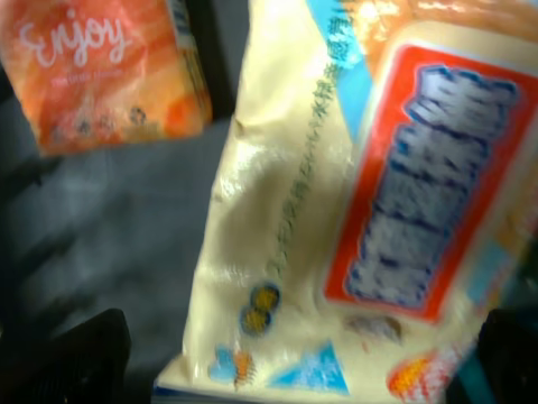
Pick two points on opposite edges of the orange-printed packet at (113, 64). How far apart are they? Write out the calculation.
Physical size ~ 5.3 cm
Edges: (10, 78), (196, 53)
Size in the image = sqrt((196 - 10)**2 + (78 - 53)**2) = 188 px
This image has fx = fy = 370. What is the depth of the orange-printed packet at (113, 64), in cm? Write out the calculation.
Depth = focal length * physical size / size in the image = 370 * 5.3 / 188 = 10.4 cm
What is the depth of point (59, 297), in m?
0.158
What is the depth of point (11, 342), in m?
0.148
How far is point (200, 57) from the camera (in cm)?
12.9
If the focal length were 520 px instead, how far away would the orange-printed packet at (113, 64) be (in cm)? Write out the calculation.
Depth = focal length * physical size / size in the image = 520 * 5.3 / 188 = 14.7 cm
